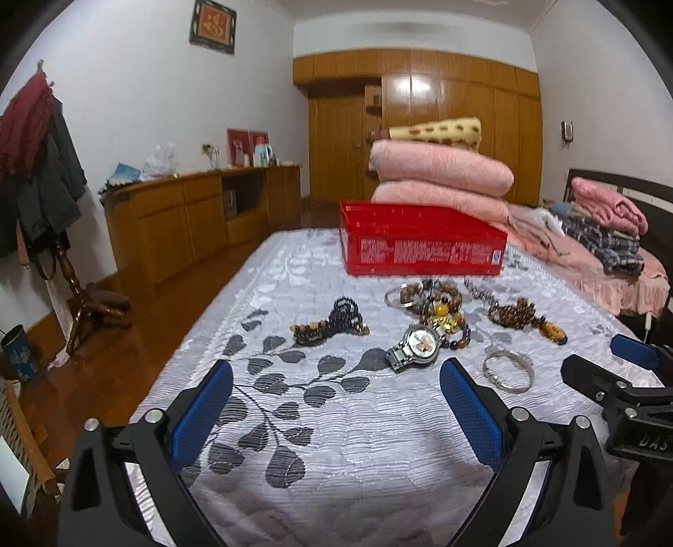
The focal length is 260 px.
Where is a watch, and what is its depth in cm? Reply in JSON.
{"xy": [419, 346], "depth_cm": 18.3}
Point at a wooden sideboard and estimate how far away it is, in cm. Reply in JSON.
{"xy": [167, 224], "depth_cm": 127.0}
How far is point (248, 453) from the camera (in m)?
0.117
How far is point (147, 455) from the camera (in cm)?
4.3
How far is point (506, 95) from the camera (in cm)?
213.5
